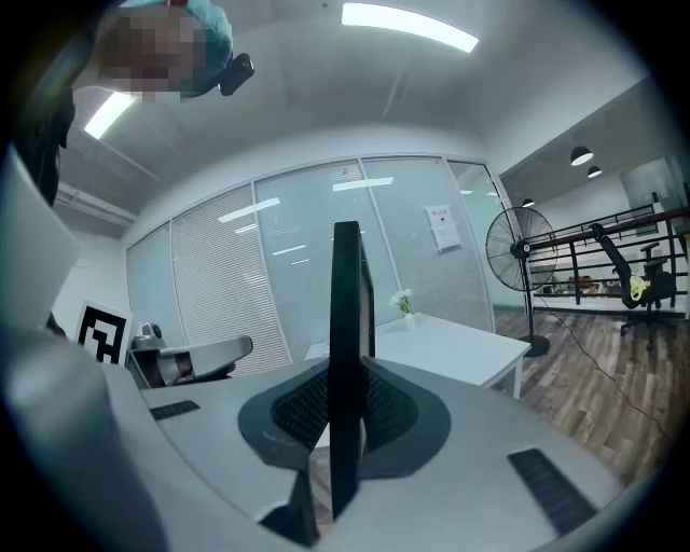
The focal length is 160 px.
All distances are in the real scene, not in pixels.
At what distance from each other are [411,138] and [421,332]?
7.068 ft

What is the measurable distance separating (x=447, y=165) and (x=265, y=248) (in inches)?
88.26

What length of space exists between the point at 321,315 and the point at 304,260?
490 mm

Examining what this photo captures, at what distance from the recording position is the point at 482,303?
151.8 centimetres

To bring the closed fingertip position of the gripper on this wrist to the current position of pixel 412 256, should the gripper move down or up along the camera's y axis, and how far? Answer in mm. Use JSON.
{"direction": "up", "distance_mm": 244}

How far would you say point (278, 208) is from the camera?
4.462 ft

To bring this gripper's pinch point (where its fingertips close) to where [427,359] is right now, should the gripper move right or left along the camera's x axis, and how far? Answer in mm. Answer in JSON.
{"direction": "right", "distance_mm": 365}

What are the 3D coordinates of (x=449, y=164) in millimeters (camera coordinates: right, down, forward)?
(1289, -1427, 1632)

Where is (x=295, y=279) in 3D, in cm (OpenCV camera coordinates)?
(-43.8, 2.9, 134.0)

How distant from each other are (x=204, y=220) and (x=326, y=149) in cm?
145.0

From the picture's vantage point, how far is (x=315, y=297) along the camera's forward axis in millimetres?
1348

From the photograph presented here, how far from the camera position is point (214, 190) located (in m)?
1.309

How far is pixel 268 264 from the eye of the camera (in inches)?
52.06

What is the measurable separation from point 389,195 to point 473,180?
139.4 cm

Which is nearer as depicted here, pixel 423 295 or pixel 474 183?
pixel 423 295

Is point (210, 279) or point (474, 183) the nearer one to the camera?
point (210, 279)

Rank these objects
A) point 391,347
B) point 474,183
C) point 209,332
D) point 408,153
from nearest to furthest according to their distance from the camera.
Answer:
point 391,347 < point 209,332 < point 408,153 < point 474,183

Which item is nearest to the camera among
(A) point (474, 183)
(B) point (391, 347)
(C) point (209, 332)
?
(B) point (391, 347)

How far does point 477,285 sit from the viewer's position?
1.521m

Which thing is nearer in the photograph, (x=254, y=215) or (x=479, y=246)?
(x=254, y=215)

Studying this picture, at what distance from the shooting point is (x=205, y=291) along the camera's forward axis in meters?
1.242

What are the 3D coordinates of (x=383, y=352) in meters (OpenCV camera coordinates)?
(0.202, 0.430, 0.863)

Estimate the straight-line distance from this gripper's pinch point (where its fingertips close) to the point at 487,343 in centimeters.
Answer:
81.0

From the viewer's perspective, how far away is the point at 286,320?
130.9 cm

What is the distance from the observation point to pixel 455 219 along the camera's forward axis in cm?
154.0

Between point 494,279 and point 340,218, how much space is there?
191.4 centimetres

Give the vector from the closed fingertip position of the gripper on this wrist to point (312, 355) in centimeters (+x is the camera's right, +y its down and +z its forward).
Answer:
(-24.8, 51.4, 98.1)
